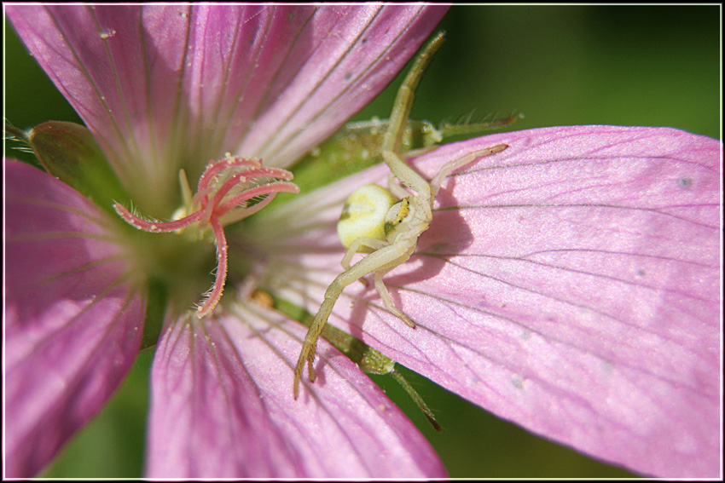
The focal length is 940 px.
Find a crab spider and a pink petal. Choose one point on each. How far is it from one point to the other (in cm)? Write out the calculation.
Crab spider: at (385, 216), depth: about 3.8 cm
Pink petal: at (553, 286), depth: about 3.6 cm
Difference across the image: about 0.7 cm
Depth difference = 3.8 - 3.6 = 0.2 cm
Total distance = sqrt(difference across the image^2 + depth difference^2) = sqrt(0.7^2 + 0.2^2) = 0.7 cm
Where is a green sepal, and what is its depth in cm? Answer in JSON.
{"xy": [77, 161], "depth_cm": 3.7}
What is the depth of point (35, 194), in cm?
3.3
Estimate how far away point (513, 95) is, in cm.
5.1
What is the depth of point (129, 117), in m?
0.038
